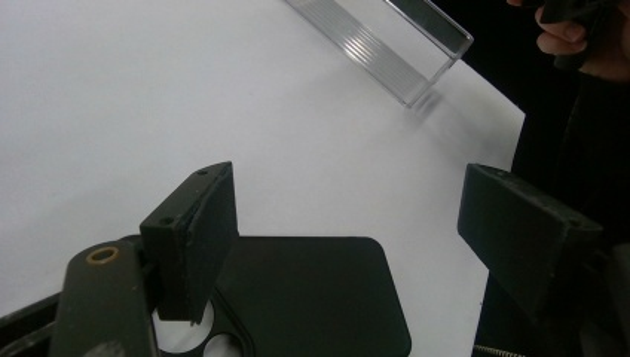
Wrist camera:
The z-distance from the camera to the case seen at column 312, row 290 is 18 cm.
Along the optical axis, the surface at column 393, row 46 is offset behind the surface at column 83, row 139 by 25 cm.
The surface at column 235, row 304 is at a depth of 16 cm.
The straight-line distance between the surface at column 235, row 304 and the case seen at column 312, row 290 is 4 cm.
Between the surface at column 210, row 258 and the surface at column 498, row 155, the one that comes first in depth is the surface at column 210, row 258.
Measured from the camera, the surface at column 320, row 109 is 30 cm away.
